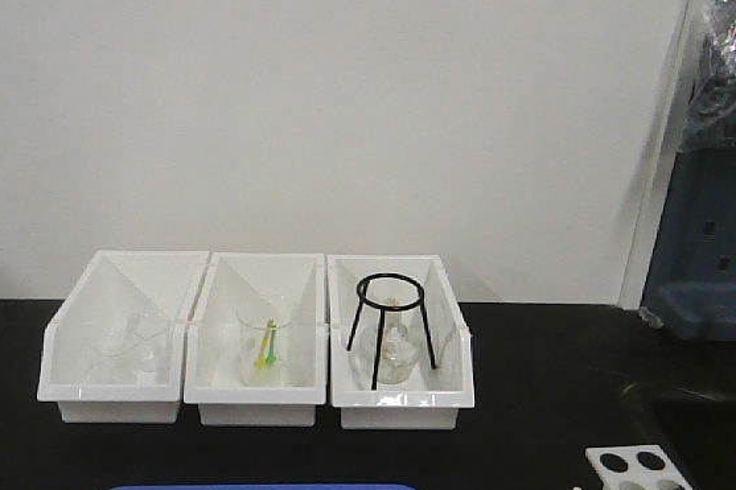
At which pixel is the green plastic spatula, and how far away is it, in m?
(271, 358), 0.822 m
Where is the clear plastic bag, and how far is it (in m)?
(702, 128), 0.779 m
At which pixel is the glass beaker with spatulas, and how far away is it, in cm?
(266, 348), 81.7 cm
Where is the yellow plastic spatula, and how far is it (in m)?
(260, 362), 0.824 m
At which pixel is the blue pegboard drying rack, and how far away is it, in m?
(690, 288), 0.927 m
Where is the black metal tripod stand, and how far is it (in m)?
(416, 304), 0.900 m
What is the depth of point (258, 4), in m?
0.82
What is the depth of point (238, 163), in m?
0.90
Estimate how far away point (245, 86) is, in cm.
86.1
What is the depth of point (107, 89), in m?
0.87
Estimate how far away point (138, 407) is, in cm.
74.2
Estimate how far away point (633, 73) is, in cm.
84.6
